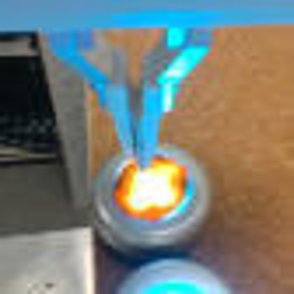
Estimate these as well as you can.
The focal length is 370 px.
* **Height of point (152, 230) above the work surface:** 3.9cm
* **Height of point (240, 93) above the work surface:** 0.0cm
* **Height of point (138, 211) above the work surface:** 4.2cm
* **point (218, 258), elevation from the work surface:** 0.0cm
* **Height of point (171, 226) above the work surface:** 3.9cm
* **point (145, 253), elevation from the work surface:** 2.8cm
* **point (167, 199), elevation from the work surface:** 4.3cm
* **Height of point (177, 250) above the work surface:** 2.4cm
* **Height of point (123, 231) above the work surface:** 3.7cm
